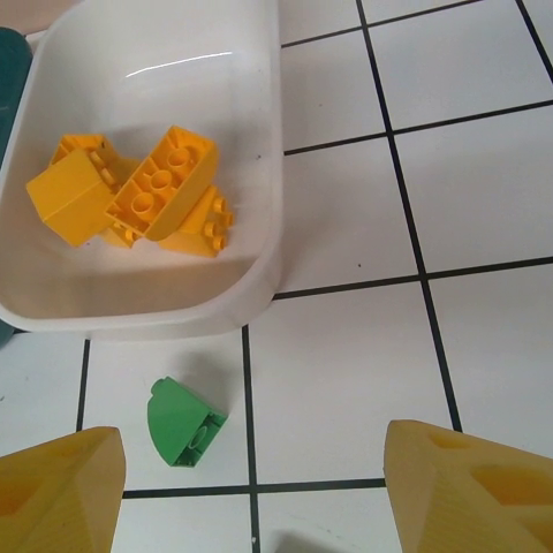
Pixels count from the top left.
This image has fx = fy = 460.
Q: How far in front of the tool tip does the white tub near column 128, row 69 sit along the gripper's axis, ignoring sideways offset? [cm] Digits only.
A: 31.7
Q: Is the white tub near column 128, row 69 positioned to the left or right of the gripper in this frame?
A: left
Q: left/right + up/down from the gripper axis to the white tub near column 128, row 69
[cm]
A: 9.1 left and 6.3 up
